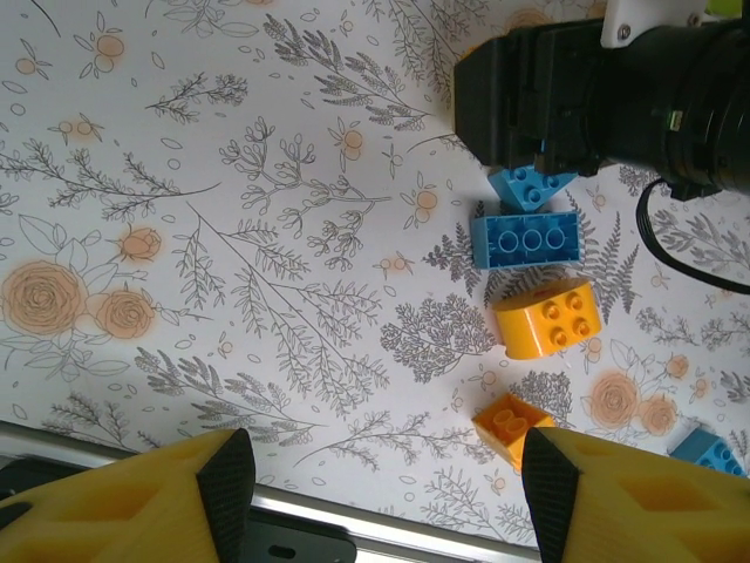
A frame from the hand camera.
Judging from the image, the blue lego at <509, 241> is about 0.067 meters long.
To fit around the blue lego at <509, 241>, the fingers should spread 0.030 meters.
